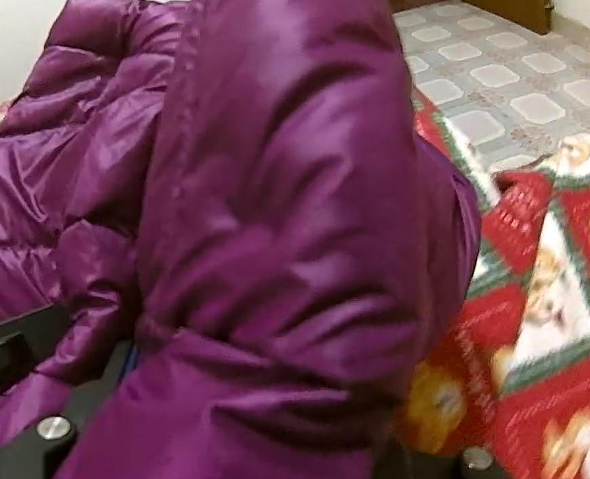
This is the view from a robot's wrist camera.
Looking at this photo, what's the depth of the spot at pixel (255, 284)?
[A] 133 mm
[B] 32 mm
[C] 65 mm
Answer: [C]
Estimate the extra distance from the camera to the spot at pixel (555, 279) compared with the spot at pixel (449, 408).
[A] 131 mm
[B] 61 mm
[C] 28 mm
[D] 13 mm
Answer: [C]
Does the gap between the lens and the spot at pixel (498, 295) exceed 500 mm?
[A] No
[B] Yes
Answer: [A]
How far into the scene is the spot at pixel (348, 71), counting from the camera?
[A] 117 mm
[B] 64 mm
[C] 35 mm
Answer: [B]
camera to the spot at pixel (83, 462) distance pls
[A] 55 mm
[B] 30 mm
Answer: [A]
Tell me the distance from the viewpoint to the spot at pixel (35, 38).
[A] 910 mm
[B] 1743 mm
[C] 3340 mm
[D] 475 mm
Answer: [B]
